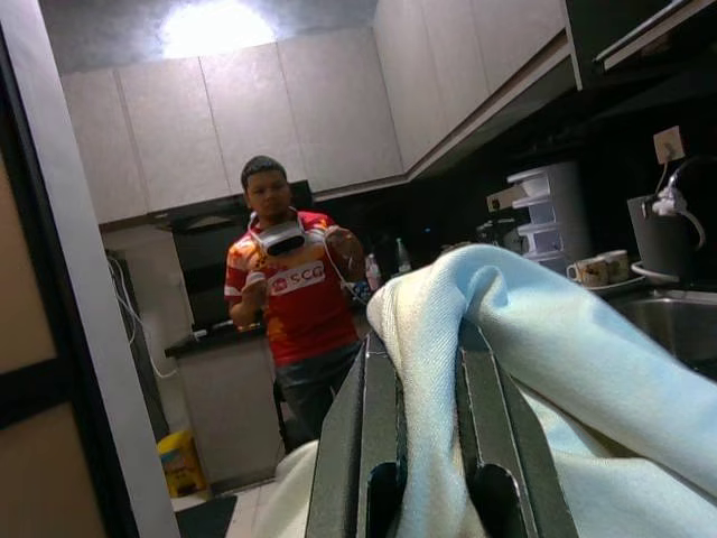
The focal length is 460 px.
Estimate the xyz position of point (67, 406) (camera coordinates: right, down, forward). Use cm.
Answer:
(-54.8, 26.0, 84.5)

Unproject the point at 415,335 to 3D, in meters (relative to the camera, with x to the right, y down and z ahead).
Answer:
(0.010, 0.013, 0.085)

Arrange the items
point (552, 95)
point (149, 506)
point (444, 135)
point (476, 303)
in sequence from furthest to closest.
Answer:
1. point (444, 135)
2. point (552, 95)
3. point (149, 506)
4. point (476, 303)

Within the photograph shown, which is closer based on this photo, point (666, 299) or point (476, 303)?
point (476, 303)

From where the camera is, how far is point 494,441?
69mm

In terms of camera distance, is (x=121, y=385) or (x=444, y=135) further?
(x=444, y=135)

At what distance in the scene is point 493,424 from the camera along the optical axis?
0.234ft

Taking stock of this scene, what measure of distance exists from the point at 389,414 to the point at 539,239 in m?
1.450

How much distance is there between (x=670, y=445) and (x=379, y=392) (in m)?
0.054

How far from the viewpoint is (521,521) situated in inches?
2.54

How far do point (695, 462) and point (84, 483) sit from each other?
1026mm

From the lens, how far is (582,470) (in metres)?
0.083

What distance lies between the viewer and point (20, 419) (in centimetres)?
75.1

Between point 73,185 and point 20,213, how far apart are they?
169 mm

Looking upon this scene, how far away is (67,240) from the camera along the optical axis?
92.7 centimetres

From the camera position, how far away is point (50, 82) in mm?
1000

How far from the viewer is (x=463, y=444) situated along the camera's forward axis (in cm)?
7.3

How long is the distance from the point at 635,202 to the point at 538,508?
3.896 feet

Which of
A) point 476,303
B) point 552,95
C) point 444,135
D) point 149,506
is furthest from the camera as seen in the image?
point 444,135

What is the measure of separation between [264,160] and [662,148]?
1077 millimetres

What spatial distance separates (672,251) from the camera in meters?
1.027

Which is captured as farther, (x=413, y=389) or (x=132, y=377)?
(x=132, y=377)

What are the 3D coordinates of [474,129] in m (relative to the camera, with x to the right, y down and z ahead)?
(0.351, -0.431, 1.432)
